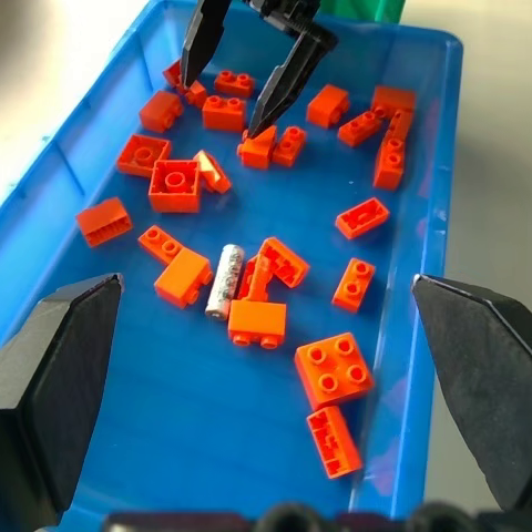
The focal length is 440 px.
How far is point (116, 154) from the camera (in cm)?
31.2
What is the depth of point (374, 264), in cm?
26.1
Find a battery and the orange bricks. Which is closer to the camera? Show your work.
Battery: at (224, 280), depth ≈ 24.4 cm
Orange bricks: at (174, 184), depth ≈ 28.5 cm
Compare the depths: 24.4 < 28.5
Closer to the camera: battery
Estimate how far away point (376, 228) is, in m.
0.27
